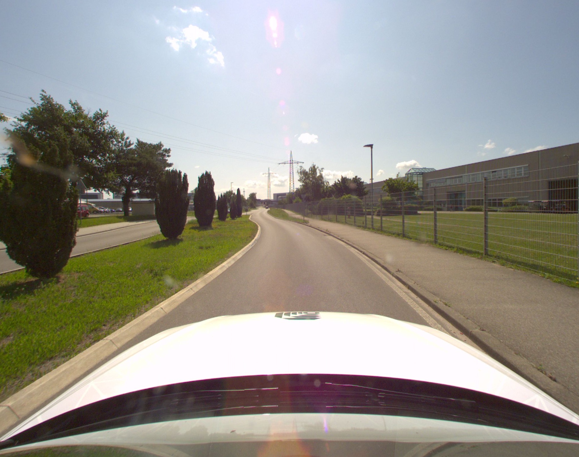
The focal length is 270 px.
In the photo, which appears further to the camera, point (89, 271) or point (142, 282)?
point (89, 271)

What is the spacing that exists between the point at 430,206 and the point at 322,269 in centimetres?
542

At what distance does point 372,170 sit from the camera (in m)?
16.3

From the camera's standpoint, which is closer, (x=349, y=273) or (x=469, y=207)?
(x=349, y=273)

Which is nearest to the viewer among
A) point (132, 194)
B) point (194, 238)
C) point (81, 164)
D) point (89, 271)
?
point (89, 271)

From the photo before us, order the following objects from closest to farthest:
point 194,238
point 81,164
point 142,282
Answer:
point 142,282
point 194,238
point 81,164

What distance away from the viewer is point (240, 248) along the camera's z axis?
394 inches

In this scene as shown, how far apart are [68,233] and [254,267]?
13.2ft

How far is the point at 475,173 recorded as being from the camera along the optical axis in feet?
185

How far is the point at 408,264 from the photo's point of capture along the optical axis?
685 centimetres

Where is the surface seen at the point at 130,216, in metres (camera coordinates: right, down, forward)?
(-18.39, -1.47, 31.89)

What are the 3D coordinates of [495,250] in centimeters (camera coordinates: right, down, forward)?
(526, 54, 695)

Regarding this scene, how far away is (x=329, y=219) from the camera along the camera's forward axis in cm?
2658

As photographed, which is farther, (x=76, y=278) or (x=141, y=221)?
(x=141, y=221)

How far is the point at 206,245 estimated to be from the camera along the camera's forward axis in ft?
34.0

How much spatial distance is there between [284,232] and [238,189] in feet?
79.8

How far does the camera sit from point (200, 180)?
19.3 metres

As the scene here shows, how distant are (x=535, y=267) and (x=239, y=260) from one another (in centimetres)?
712

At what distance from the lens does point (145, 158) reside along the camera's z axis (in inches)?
1376

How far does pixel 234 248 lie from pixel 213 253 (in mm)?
1426

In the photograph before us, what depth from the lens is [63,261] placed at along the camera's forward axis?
19.0ft

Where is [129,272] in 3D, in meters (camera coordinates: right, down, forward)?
(-3.65, 0.99, 6.39)

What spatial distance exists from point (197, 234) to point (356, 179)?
56076mm
